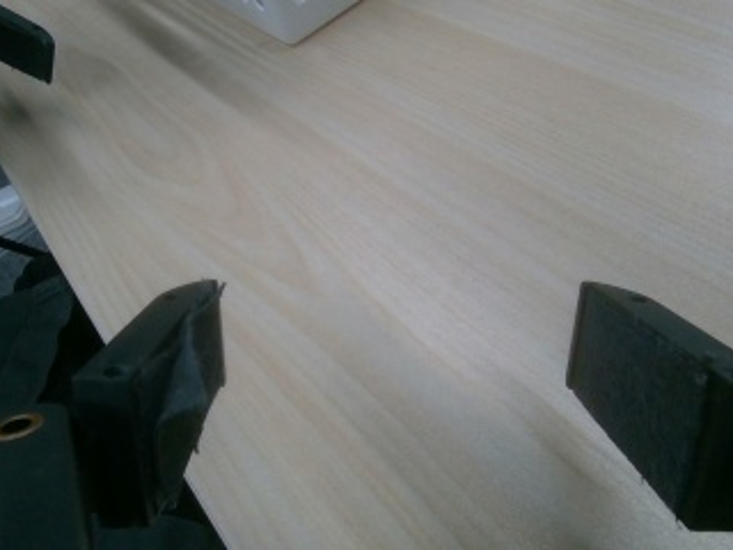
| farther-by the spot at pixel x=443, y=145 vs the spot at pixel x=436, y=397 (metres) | 0.049 |
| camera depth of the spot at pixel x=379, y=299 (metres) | 0.151 |
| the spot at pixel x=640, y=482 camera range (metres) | 0.110 |
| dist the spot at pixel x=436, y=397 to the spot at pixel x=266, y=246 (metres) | 0.079 |
